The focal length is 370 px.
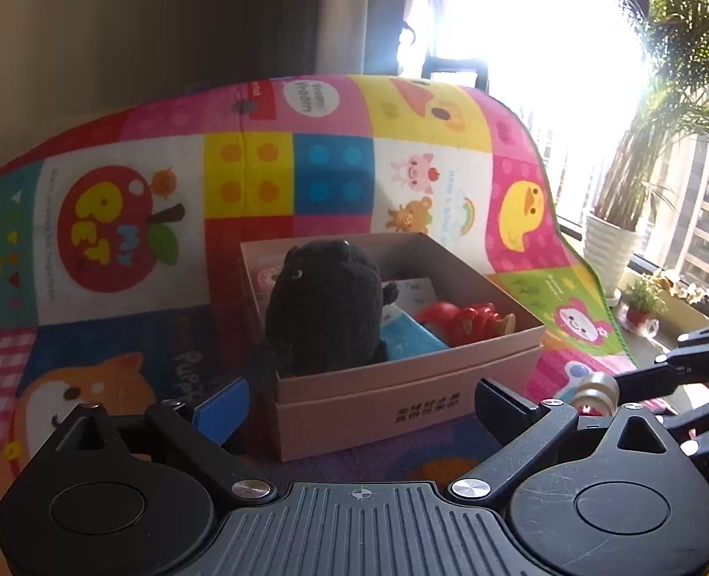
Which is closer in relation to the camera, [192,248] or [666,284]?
[192,248]

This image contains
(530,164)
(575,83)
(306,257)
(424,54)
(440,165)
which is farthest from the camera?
(424,54)

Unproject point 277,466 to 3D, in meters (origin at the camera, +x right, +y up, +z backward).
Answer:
(-0.049, -0.112, -0.211)

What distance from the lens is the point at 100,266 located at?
323 millimetres

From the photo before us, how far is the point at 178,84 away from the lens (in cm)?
96.0

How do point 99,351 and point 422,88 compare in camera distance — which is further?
point 422,88

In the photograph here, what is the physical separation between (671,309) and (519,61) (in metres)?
1.90

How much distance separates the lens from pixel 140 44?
831 millimetres

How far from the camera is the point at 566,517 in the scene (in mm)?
45

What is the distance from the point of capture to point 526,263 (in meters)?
0.58

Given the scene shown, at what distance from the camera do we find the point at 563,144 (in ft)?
6.46

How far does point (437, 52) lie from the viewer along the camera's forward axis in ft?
8.18

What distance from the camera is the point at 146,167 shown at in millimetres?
336

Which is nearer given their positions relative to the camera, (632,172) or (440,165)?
(440,165)

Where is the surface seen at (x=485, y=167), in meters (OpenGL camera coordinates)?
(0.195, 0.181, -0.516)

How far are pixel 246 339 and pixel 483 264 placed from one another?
37.8 centimetres

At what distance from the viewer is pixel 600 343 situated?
0.46m

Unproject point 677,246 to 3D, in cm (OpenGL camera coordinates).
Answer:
(174.0, 22.9, -143.7)

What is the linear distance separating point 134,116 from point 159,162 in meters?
0.09

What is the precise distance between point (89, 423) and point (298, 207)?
1.183 ft

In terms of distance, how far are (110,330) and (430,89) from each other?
53.4 cm

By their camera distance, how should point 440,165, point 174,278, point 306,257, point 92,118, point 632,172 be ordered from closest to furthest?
point 306,257 → point 174,278 → point 440,165 → point 92,118 → point 632,172

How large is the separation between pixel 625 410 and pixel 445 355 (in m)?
0.14
